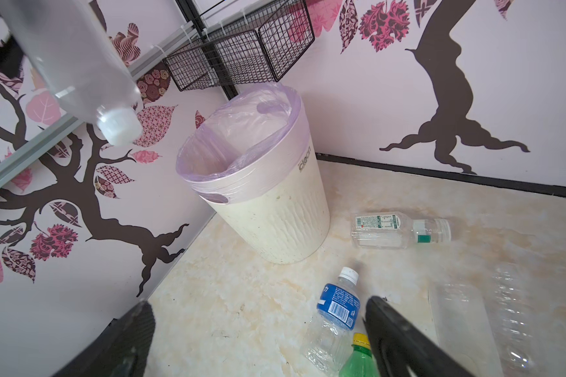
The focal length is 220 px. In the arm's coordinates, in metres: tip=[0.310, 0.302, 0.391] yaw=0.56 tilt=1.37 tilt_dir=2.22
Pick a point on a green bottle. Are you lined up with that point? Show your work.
Green bottle: pixel (359, 375)
Spot straight below the gripper: below the picture
Error right in the picture ≈ 0.010 m
Error up in the picture ≈ 0.035 m
Picture right, in the arm's axes = (cos(yaw), sin(yaw)) = (cos(0.56), sin(0.56)) = (0.847, 0.531)
Picture up, in the arm's axes = (-sin(yaw), cos(yaw)) = (-0.531, 0.847)
Move = error right × picture right + error up × picture up = 0.010 × (0.847, 0.531) + 0.035 × (-0.531, 0.847) = (-0.010, 0.035) m
Target = tip + move = (0.310, 0.302) + (-0.010, 0.035) = (0.300, 0.337) m
Distance to move = √((-0.010)² + 0.035²) = 0.036 m
Lined up (within 0.02 m)? 0.036 ≥ 0.02, so no
